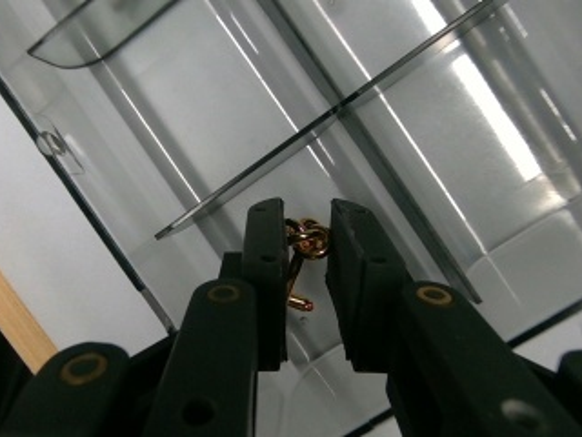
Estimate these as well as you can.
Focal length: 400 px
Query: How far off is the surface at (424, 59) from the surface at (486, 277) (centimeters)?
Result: Roughly 6.9cm.
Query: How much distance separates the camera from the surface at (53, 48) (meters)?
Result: Roughly 0.102m.
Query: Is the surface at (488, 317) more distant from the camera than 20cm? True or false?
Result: False.
